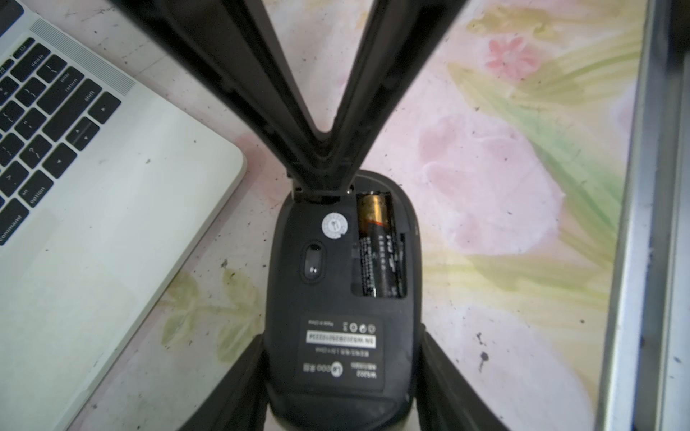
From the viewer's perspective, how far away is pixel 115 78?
151mm

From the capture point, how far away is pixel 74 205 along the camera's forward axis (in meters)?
0.133

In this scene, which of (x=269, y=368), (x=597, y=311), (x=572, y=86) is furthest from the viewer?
(x=572, y=86)

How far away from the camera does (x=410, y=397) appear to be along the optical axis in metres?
0.075

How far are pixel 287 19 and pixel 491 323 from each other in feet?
0.667

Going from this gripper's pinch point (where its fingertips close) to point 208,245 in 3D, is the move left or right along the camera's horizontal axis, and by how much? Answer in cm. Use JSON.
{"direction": "left", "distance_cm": 7.1}

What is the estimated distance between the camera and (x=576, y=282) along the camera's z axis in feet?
0.362

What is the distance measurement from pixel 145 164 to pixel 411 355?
0.158 metres

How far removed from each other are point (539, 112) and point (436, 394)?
0.141m

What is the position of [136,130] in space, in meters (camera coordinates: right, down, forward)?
(-0.118, -0.043, 0.140)

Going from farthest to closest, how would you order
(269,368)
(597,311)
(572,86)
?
1. (572,86)
2. (597,311)
3. (269,368)

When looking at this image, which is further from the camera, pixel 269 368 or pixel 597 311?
pixel 597 311

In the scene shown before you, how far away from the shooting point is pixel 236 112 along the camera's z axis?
61mm

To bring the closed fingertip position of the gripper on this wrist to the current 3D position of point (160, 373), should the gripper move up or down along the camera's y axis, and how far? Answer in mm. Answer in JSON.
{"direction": "down", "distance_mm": 24}

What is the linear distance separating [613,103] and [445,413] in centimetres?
16.9

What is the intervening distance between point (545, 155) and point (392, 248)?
0.329 ft

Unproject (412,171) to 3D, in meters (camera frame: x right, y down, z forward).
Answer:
(0.039, -0.019, 0.130)

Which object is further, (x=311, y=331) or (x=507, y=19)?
(x=507, y=19)

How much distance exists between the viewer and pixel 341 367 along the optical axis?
0.252 feet

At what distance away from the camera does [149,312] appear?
12.5 cm

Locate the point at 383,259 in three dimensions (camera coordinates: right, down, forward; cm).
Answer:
(1.6, 1.7, 9.1)

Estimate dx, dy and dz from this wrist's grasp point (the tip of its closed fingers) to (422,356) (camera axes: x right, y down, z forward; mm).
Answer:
(26, -6, -17)

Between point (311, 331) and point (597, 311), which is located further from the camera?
point (597, 311)

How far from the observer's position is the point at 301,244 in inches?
3.62

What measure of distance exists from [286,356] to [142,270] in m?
0.092

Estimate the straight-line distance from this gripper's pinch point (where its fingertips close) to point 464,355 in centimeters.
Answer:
5.7

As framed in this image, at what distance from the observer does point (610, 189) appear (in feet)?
0.387
